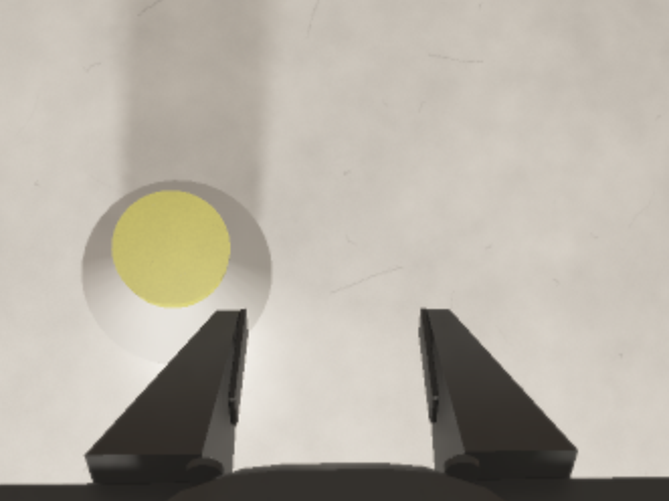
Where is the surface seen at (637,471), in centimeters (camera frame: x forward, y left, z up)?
(39.8, -15.5, -11.3)

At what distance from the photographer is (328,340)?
0.383 m

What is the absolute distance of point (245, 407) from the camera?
0.372 metres

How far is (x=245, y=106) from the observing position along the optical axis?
15.50 inches

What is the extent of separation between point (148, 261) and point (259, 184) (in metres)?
0.186

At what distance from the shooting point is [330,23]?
40.7 cm

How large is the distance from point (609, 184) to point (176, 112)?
22.6cm

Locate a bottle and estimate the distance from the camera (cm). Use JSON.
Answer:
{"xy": [172, 265], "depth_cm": 20.7}

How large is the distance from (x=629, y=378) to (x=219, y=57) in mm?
264

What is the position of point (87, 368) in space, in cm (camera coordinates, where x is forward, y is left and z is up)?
(36.4, 11.2, -5.4)

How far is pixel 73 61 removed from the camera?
15.12 inches

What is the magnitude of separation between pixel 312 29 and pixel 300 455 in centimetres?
21.1

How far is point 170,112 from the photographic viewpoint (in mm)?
388

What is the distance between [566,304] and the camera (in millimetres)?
405

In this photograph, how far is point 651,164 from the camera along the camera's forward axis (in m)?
0.424
